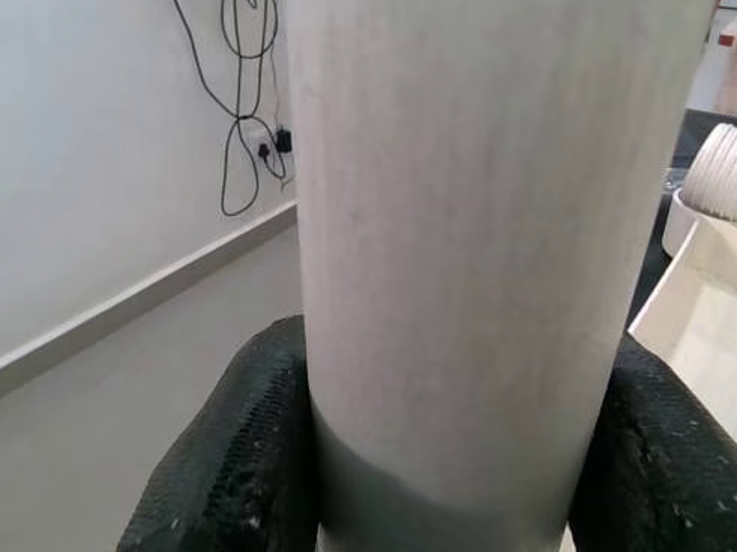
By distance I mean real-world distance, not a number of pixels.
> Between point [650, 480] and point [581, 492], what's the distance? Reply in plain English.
Close to 1.5cm.
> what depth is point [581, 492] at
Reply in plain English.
Maybe 7.5cm.
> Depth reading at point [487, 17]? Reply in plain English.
4.7cm or so.
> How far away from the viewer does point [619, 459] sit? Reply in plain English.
I'd estimate 6.7cm.
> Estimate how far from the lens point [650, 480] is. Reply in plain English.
It's 6.2cm away.
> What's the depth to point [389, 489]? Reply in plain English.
Estimated at 6.7cm.
